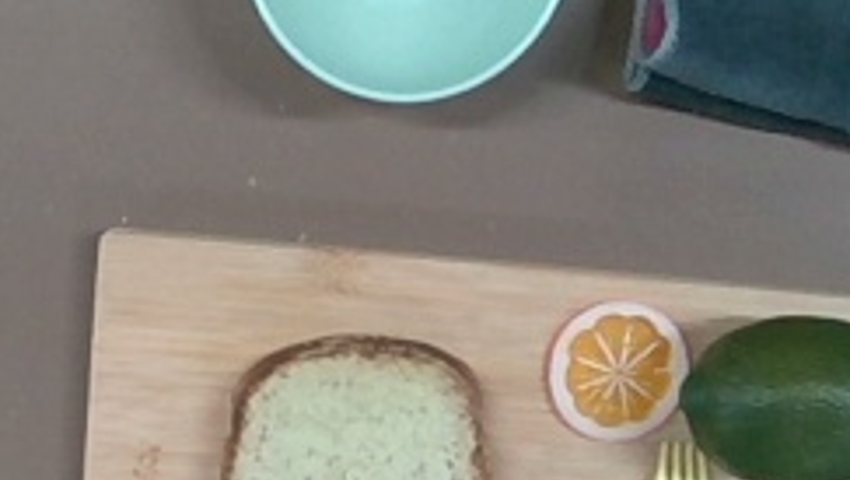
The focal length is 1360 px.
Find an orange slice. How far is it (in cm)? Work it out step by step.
Pixel: (620, 355)
Edge pixels: (547, 371), (687, 371)
Size in the image = 687 - 547 = 140 px
True size ≈ 5.7 cm
Distance = focal length × true size / size in the image = 1360 × 5.7 / 140 = 55.4 cm
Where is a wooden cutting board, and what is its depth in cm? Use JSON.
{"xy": [194, 310], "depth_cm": 55.5}
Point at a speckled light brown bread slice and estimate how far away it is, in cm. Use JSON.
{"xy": [358, 443], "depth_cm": 56.3}
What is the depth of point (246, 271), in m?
0.552
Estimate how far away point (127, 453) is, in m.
0.568
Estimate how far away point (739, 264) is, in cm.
56.0
